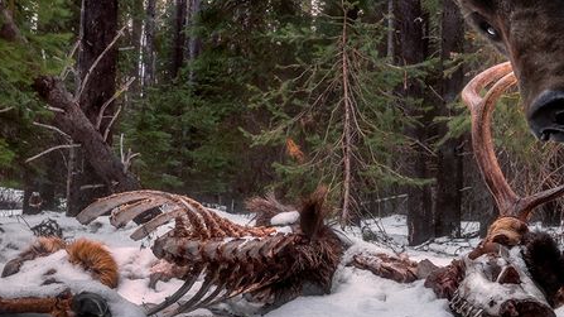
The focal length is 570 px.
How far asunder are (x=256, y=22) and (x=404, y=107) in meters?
4.55

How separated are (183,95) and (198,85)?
1.35ft

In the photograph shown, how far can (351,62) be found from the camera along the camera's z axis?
7355 mm

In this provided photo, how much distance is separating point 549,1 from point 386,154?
5839 millimetres

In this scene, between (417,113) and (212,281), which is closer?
(212,281)

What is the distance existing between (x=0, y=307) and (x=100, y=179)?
5034 millimetres

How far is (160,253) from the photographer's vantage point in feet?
9.19

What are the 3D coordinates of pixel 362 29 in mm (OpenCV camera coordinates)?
(1199, -1915, 8375)

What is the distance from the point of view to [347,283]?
294cm

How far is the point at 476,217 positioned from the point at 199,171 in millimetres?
5888

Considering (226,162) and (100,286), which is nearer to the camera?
(100,286)

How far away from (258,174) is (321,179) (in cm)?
531

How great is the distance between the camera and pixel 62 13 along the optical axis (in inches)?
173

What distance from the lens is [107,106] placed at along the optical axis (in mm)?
7407

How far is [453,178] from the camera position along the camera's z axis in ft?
31.8

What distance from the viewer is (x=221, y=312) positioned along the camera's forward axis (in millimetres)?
2664

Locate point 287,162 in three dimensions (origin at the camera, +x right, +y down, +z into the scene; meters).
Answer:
(0.08, 0.05, 9.13)

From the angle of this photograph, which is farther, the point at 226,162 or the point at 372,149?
the point at 226,162

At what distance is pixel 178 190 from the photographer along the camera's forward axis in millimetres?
12661

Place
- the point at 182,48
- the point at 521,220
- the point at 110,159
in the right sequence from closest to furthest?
1. the point at 521,220
2. the point at 110,159
3. the point at 182,48

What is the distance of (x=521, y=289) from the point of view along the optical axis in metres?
2.00

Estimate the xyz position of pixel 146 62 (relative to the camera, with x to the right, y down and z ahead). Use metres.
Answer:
(-5.03, -3.58, 21.07)

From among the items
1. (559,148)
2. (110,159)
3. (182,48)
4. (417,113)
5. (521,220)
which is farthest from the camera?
(182,48)
